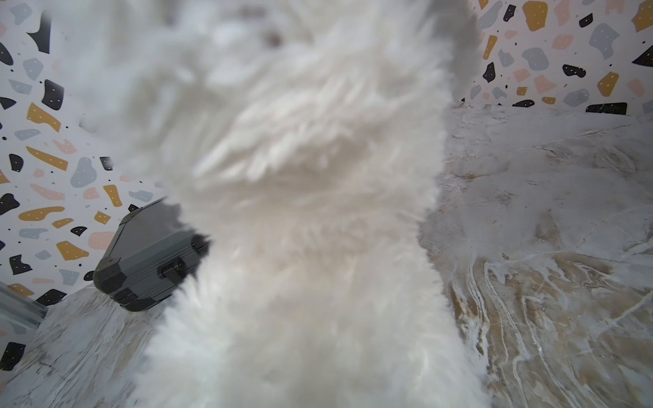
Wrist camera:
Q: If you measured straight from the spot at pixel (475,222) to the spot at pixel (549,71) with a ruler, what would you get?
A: It's about 46.6 cm.
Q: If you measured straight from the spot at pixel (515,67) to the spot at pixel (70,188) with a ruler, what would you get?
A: It's about 105.1 cm.
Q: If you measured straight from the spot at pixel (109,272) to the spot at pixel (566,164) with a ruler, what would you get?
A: It's about 73.7 cm.
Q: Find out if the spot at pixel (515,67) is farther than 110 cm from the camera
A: No.
